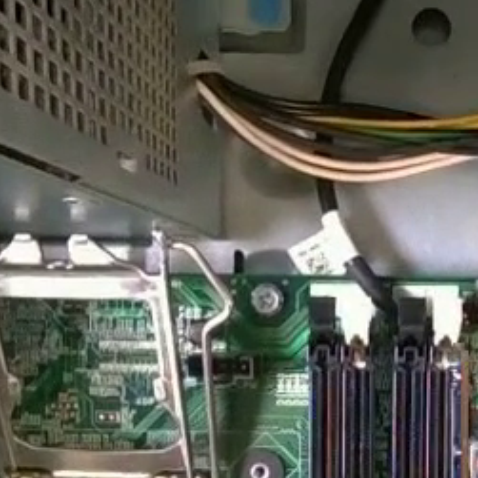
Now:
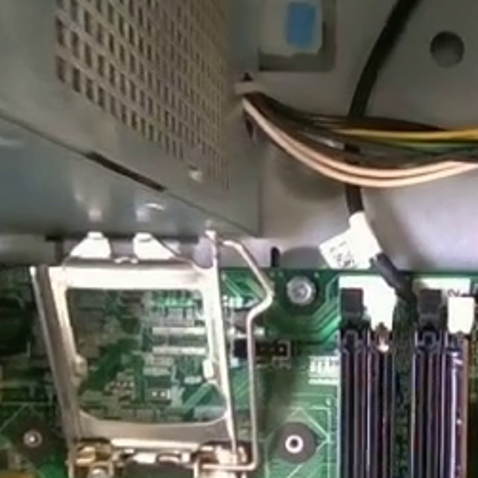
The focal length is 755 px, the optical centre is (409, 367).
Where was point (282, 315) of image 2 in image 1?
[247, 327]
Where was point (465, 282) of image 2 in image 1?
[453, 290]
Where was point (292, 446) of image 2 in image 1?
[257, 475]
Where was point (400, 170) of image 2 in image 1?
[379, 163]
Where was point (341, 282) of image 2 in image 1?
[313, 290]
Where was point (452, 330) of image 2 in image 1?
[436, 344]
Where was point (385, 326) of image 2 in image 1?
[361, 340]
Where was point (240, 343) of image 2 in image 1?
[196, 360]
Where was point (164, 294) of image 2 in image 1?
[111, 303]
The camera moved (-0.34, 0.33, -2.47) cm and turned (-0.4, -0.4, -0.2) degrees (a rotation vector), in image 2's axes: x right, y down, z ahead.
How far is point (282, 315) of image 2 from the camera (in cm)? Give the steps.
Match in image 1: (247, 327)
Lens distortion: small
With the camera's turn undone = (247, 327) rotated by (0.4, 0.4, 0.2) degrees = (253, 321)
Parallax in x = 253 - 282 = -29 px
Pixels from centre = 253 - 409 = -156 px
Depth = (focal length * move right - pixels from centre * move ahead) / parallax = (755 * (-0.34) - (-156) * (-2.47)) / (-29) = (-256.7 - 385.32) / (-29) = -642.02 / (-29) = 22.1 cm
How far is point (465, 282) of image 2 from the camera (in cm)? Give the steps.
Match in image 1: (453, 290)
Lens distortion: small
With the camera's turn undone = (453, 290) rotated by (0.4, 0.4, 0.2) degrees = (459, 285)
Parallax in x = 459 - 465 = -6 px, too small to triangulate
Depth: about 21.2 cm
